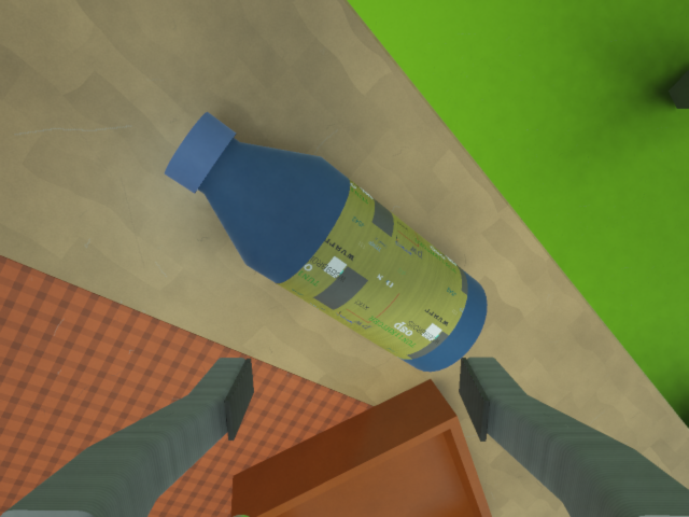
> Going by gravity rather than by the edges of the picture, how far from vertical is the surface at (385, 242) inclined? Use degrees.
55
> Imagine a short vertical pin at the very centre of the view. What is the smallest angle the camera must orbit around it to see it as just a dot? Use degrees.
23
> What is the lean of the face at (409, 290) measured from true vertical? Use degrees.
77
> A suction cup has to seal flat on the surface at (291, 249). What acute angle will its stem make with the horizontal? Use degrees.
76
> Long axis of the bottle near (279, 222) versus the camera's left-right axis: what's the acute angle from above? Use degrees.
38
